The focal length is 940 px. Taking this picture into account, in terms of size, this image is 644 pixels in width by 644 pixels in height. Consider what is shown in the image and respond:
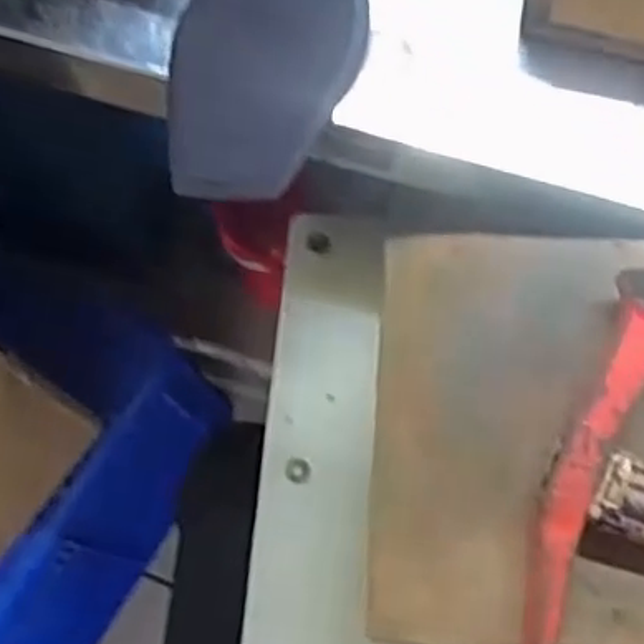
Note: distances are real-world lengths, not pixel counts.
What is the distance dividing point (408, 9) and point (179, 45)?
10.9 centimetres

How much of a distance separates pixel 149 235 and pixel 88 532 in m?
0.292

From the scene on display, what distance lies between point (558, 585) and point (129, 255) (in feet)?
2.292

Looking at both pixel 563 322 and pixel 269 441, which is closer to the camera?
pixel 563 322

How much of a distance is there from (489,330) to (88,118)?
0.628m

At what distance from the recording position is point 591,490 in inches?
12.40

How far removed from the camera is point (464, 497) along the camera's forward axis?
34.8 cm

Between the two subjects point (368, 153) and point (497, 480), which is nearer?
point (497, 480)

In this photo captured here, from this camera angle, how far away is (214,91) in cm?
43.5

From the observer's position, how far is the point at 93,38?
0.452m

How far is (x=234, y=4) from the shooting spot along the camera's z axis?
1.441ft

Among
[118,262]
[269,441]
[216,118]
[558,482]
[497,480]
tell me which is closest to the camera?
[558,482]

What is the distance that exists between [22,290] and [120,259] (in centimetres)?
9.3

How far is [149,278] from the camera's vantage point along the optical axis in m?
0.958

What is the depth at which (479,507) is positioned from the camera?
34.6 centimetres

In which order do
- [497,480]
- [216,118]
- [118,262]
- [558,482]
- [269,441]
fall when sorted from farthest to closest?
[118,262] → [269,441] → [216,118] → [497,480] → [558,482]

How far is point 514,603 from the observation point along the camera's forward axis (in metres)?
0.335

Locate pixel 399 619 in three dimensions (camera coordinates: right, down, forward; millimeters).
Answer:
(28, 104, 337)

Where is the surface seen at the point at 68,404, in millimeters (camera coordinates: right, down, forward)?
(-213, 69, 837)

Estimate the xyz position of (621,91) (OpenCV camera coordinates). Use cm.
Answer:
(14.4, -11.0, 43.5)

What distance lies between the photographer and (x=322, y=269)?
530 mm

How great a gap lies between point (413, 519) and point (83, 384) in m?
0.662
